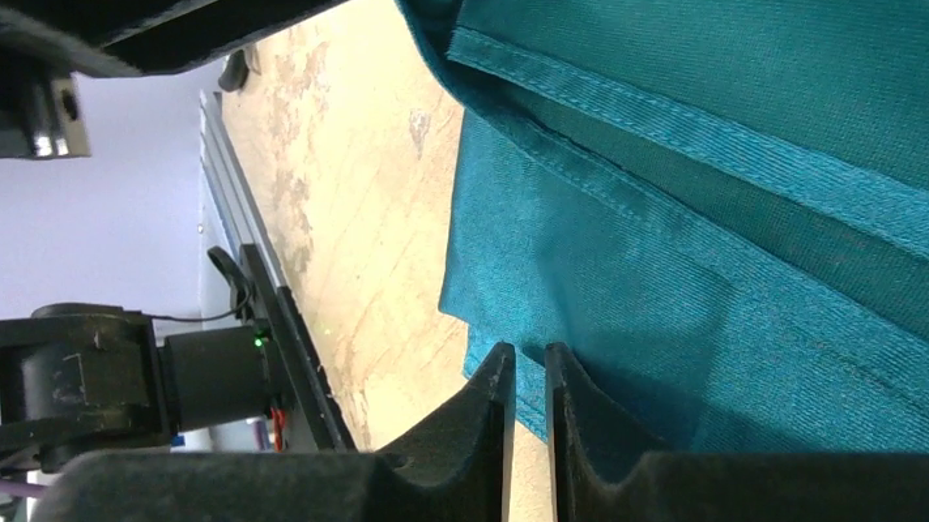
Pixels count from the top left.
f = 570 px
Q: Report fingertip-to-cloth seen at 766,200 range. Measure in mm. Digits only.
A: 73
